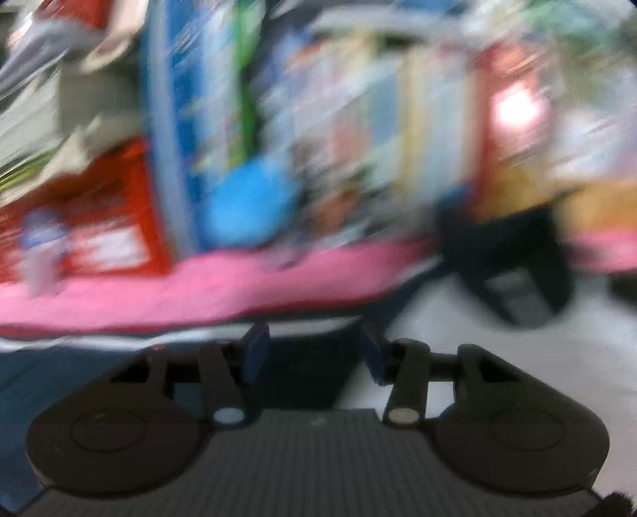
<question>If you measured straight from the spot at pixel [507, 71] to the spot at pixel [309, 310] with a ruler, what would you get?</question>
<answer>13.9 inches.</answer>
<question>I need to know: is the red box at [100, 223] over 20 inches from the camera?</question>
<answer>Nope.</answer>
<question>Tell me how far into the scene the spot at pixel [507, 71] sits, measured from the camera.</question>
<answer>9.9 inches.</answer>
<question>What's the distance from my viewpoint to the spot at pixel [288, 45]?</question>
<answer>8.8 inches.</answer>
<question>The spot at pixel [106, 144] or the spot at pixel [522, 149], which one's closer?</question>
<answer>The spot at pixel [106, 144].</answer>
